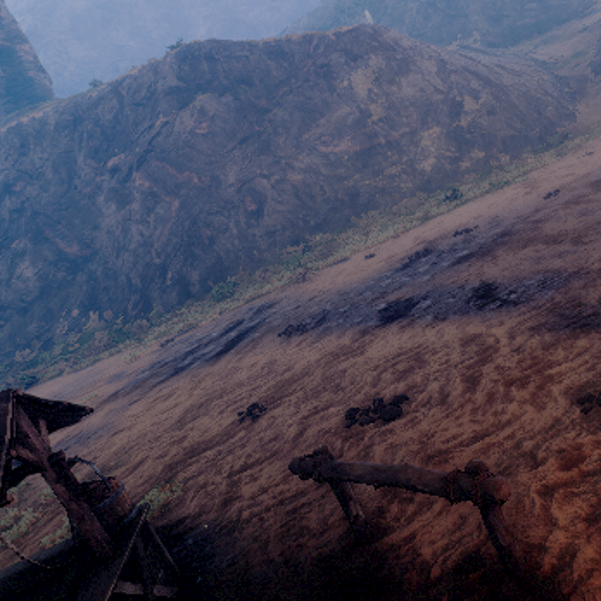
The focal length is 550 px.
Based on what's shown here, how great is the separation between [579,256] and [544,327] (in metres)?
2.78

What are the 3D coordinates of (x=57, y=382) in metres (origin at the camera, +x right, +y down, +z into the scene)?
(-8.20, 2.92, 20.96)

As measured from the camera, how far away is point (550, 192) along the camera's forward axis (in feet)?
47.9

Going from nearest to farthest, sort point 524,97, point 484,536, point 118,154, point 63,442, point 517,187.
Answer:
point 484,536, point 63,442, point 517,187, point 524,97, point 118,154

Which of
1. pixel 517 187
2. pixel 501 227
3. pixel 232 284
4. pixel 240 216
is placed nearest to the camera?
pixel 501 227

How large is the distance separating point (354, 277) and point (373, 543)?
11.6 meters

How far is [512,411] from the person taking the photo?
5275 millimetres

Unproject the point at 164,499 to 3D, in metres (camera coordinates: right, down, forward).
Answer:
(-1.61, 2.48, 7.13)

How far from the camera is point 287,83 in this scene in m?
30.8

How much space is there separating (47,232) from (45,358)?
398 inches

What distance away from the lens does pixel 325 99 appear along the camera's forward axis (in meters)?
28.5

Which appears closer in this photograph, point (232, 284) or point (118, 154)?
point (232, 284)

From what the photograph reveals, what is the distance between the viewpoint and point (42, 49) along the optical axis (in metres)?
87.5

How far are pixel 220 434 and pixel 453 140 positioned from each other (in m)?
21.7

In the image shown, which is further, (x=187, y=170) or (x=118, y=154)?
(x=118, y=154)

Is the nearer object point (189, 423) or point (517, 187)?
point (189, 423)

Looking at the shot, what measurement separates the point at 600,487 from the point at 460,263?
866 centimetres

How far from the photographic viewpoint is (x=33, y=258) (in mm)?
32948

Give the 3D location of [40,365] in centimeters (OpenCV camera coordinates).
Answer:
(-1125, 297, 2699)

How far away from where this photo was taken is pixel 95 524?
15.4ft

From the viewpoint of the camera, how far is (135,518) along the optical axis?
17.0ft

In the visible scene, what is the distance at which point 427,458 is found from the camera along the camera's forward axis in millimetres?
5255

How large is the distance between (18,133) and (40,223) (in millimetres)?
8759
